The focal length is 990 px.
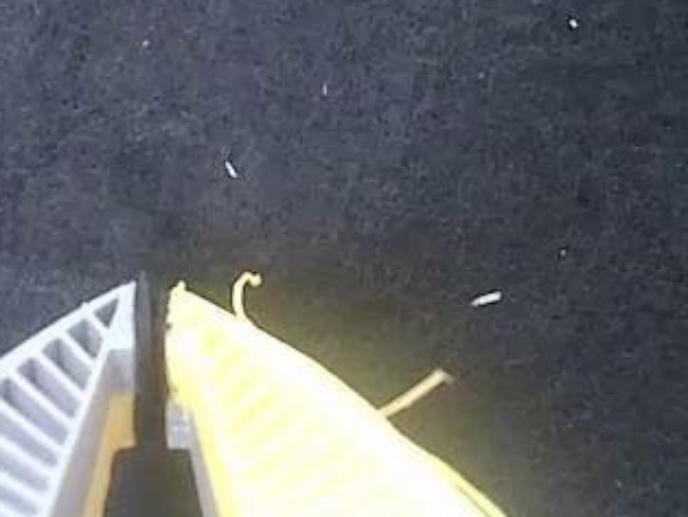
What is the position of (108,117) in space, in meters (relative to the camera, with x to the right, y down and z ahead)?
(-0.032, -0.019, 0.133)

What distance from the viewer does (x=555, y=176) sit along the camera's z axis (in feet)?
0.466

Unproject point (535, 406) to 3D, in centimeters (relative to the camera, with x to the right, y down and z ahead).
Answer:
(2.6, 2.0, 14.2)

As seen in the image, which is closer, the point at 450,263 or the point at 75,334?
the point at 75,334

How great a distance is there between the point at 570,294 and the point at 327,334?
1.34 inches

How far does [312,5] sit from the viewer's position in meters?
0.136

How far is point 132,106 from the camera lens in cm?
13.3

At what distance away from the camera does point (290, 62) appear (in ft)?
0.444

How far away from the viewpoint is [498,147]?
141mm

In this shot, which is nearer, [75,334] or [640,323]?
[75,334]

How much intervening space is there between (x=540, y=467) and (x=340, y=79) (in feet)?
0.194

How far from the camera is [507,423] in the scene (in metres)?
0.142

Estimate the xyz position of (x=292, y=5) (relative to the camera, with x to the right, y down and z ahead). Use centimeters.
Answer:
(-0.7, -3.5, 13.5)

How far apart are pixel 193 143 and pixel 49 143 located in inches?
0.78

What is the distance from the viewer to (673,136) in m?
0.144

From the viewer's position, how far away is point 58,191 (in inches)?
5.19

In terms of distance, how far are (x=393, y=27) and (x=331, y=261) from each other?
0.034 metres

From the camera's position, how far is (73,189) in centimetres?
13.2

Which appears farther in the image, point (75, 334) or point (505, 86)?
point (505, 86)

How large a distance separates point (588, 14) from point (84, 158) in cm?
7.3

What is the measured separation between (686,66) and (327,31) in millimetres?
51
